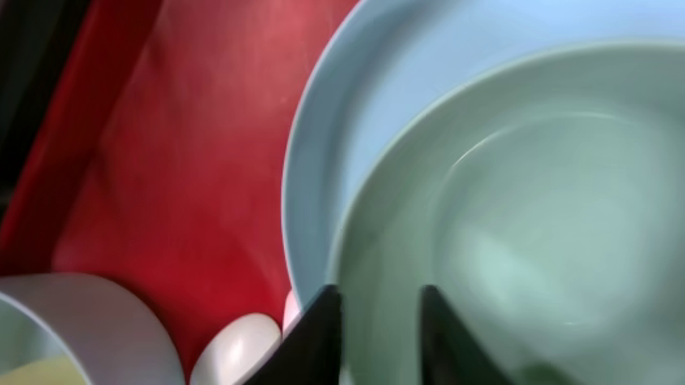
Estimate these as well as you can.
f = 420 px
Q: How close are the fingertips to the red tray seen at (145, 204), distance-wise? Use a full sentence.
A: The gap between the jaw tips and the red tray seen at (145, 204) is about 123 millimetres.
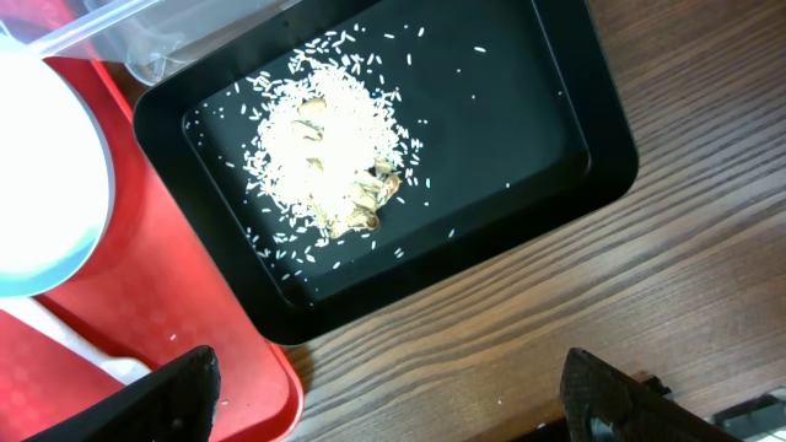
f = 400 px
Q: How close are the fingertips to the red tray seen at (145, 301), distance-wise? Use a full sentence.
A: The gap between the jaw tips and the red tray seen at (145, 301) is about 283 millimetres.
